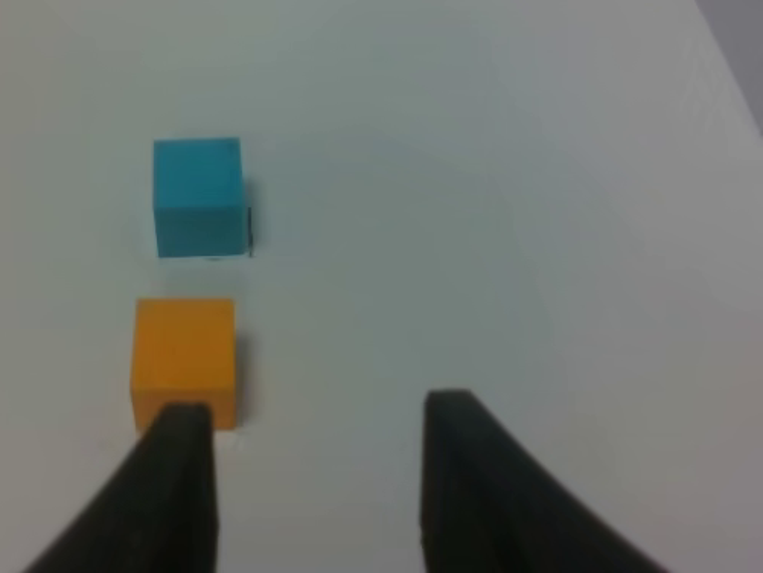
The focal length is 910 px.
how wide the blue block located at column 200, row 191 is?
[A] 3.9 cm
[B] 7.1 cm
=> [A] 3.9 cm
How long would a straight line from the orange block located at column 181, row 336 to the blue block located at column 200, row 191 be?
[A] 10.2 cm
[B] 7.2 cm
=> [B] 7.2 cm
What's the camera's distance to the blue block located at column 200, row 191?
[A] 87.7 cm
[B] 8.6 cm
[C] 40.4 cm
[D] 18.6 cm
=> [C] 40.4 cm
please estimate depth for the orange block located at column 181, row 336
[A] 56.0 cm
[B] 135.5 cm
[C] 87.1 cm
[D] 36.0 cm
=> [D] 36.0 cm
